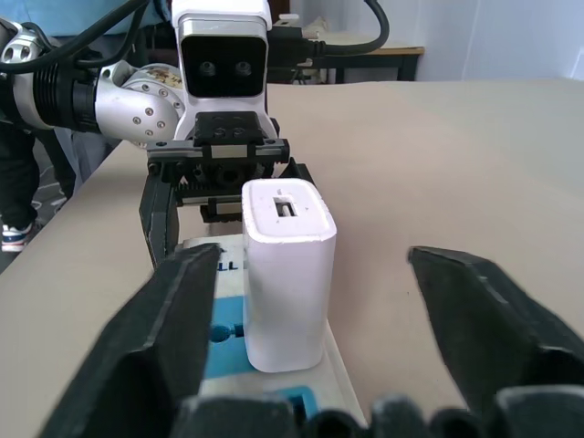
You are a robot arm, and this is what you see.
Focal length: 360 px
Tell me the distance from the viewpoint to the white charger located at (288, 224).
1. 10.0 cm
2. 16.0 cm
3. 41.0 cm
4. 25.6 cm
1.

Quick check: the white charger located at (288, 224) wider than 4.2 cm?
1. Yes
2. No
2.

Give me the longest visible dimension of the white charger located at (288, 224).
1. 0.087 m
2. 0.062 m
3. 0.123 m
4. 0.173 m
2.

